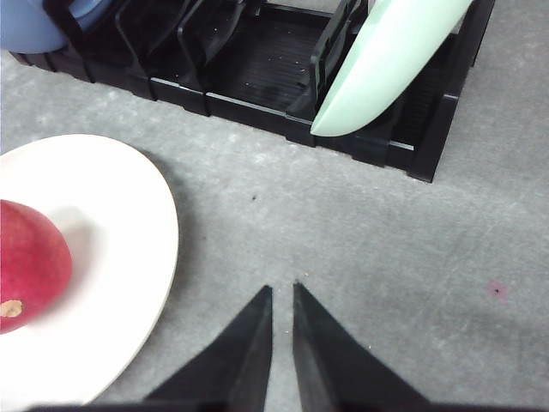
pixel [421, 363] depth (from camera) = 21 cm.
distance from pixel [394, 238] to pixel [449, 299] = 5 cm.
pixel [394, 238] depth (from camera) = 24 cm.
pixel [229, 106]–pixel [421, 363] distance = 21 cm.
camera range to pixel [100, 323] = 24 cm.
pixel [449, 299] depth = 22 cm.
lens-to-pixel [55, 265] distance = 24 cm.
